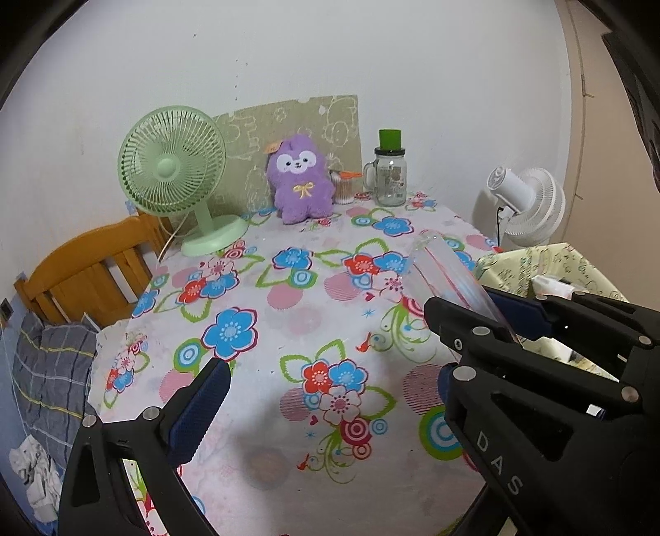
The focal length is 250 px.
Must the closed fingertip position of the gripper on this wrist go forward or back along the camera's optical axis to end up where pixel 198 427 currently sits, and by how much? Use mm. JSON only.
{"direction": "back", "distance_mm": 55}

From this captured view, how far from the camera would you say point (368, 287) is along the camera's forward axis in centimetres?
36.0

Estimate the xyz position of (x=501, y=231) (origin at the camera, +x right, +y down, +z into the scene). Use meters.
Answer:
(0.558, -0.188, 0.693)

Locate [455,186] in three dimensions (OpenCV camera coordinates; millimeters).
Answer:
(411, -342, 731)

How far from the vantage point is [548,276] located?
248mm

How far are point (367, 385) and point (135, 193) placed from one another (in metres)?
0.498

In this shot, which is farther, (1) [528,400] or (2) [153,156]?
(2) [153,156]

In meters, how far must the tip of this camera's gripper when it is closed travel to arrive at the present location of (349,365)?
0.143

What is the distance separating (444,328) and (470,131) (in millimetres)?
827

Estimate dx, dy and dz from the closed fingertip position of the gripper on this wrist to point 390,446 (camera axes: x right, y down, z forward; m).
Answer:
(0.051, 0.107, 0.061)

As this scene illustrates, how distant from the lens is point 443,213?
1.762 feet

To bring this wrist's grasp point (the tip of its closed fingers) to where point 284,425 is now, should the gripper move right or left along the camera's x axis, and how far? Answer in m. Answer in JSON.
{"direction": "left", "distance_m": 0.046}

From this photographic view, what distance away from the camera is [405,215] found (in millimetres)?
539

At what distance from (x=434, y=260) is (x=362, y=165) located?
607mm

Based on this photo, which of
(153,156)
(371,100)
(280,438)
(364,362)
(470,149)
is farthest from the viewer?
(470,149)

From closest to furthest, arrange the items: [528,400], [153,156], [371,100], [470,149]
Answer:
[528,400] → [153,156] → [371,100] → [470,149]

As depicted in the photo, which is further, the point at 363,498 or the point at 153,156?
the point at 153,156

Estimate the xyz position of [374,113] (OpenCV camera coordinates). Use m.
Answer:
(0.111, -0.462, 0.551)

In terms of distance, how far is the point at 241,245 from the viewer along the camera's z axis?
0.502 meters

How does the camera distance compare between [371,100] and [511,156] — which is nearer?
[371,100]

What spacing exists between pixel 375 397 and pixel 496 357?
0.186 m

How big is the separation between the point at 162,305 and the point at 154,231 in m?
0.315

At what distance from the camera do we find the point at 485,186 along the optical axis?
2.463ft

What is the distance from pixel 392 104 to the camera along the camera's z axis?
541mm

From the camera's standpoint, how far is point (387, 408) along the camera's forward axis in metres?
0.221

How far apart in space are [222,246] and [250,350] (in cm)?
30.0

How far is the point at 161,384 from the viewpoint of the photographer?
254mm
